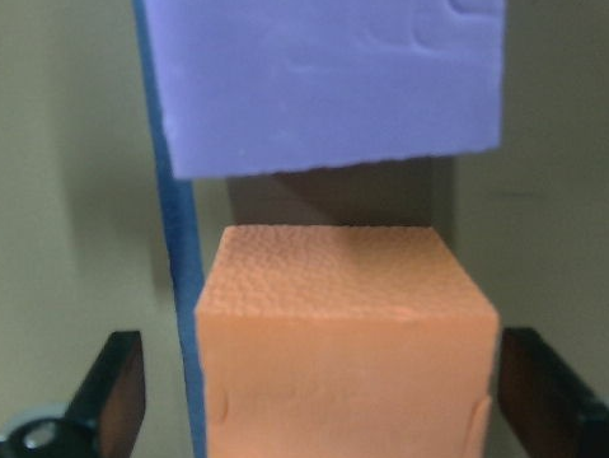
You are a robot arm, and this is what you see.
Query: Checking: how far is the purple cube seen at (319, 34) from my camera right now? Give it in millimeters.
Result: 95 millimeters from the camera.
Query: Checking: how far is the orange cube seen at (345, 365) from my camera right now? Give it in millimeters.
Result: 121 millimeters from the camera.
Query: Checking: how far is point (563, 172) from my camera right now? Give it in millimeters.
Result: 168 millimeters from the camera.
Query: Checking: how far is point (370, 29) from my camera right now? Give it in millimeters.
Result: 95 millimeters from the camera.
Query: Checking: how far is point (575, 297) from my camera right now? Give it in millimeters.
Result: 179 millimeters from the camera.
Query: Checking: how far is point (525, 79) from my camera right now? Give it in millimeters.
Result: 160 millimeters from the camera.
